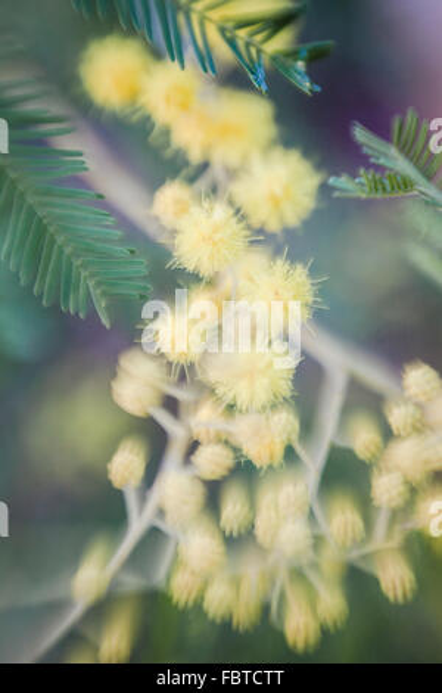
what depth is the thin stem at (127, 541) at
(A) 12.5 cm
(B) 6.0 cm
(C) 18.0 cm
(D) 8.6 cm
D
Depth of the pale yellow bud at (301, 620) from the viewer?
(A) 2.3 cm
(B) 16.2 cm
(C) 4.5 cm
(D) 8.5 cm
D
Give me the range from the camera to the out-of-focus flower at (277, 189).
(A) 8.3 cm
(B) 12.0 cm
A
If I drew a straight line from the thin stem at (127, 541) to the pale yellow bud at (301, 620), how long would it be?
1.8 cm
